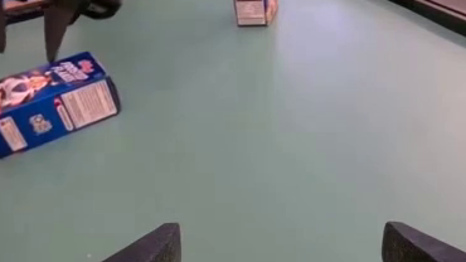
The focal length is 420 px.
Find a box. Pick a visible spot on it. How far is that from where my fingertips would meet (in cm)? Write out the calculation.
Where the fingertips would meet: at (293, 247), depth ≈ 10.9 cm
Box: at (42, 100), depth ≈ 37.1 cm
Ahead = object depth - fingertip depth = 37.1 - 10.9 = 26.2 cm
Right of the fingertips ≈ -20.0 cm
Down from the fingertips ≈ -8.6 cm
Distance = √(ahead² + right² + down²) = √(26.2² + (-20.0)² + (-8.6)²) = 34.1 cm
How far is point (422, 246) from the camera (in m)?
0.10
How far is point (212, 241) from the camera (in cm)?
28.9
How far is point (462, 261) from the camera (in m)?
0.09
